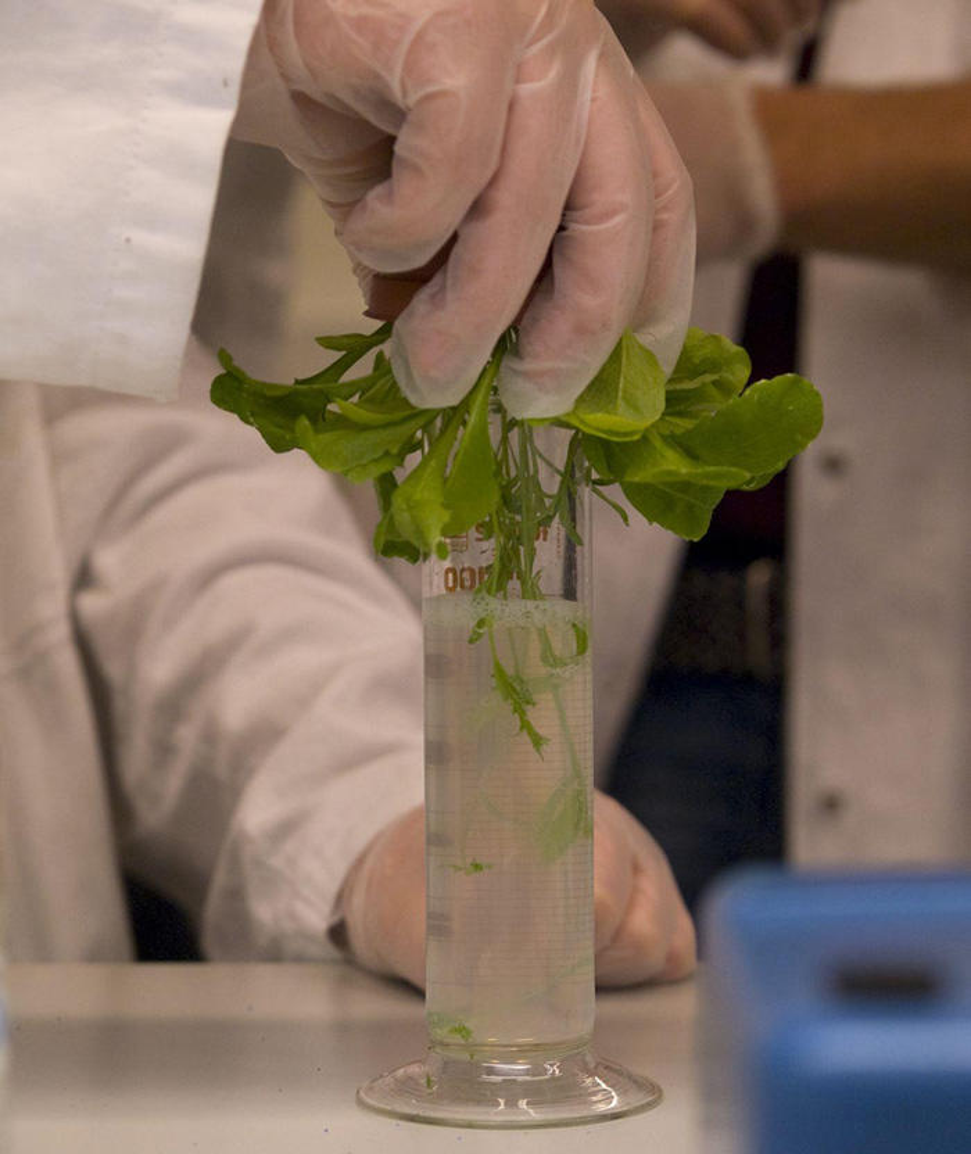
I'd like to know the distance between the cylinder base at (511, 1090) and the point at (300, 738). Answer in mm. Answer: 392 millimeters
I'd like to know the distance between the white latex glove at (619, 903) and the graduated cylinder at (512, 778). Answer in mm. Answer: 192 millimeters
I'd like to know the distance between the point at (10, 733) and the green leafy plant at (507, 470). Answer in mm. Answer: 522 millimeters
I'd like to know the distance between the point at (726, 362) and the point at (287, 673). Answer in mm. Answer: 437 millimeters
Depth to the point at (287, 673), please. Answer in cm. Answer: 108.5 centimeters
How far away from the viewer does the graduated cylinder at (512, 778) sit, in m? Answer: 0.653 meters
